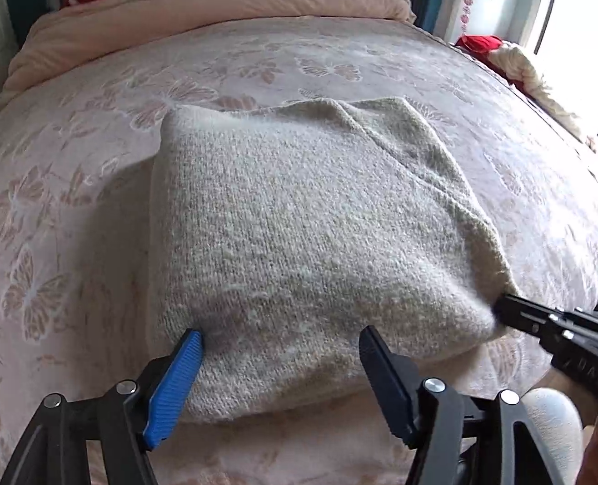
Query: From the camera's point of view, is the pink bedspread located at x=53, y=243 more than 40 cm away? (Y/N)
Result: N
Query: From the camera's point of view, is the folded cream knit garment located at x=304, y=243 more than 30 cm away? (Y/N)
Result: N
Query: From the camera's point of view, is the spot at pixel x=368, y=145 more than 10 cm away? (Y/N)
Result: Y
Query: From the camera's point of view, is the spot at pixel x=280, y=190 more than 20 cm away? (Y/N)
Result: N
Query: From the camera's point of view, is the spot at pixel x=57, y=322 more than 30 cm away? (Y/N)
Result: N
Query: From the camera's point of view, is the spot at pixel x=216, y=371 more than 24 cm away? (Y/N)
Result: N
